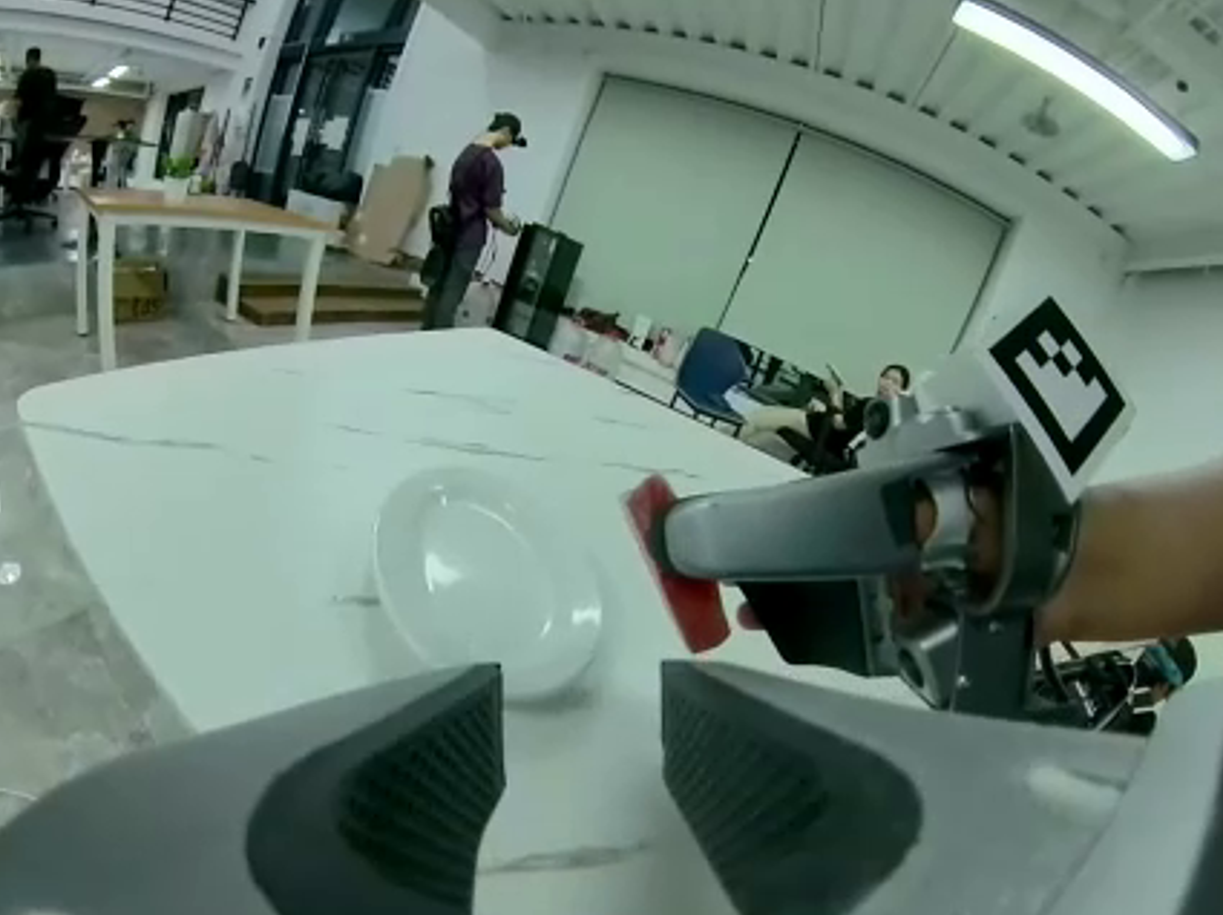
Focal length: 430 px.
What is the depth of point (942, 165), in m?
2.190
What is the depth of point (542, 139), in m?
3.343
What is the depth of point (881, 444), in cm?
16.7
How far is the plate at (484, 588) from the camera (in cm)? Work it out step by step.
Physical size ≈ 13.5 cm
Opposite edges: (375, 536), (605, 627)
Size in the image = √((605 - 375)² + (627 - 536)²) = 247 px
Depth = focal length · physical size / size in the image = 430 · 13.5 / 247 = 23.5 cm
